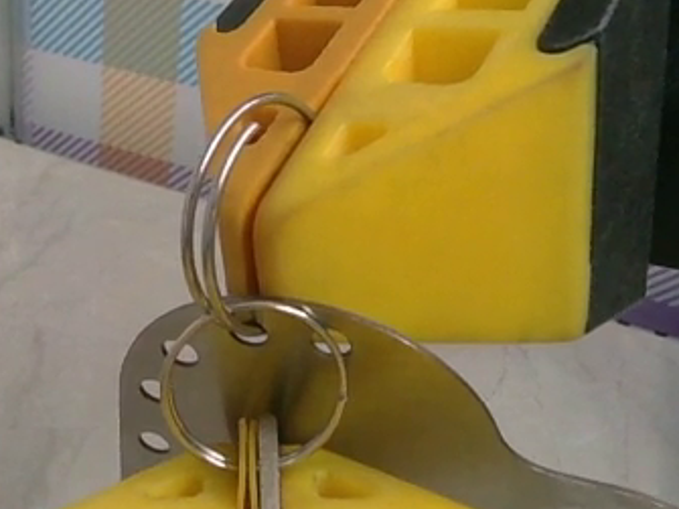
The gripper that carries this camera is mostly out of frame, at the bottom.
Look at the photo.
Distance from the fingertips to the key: 15 millimetres.
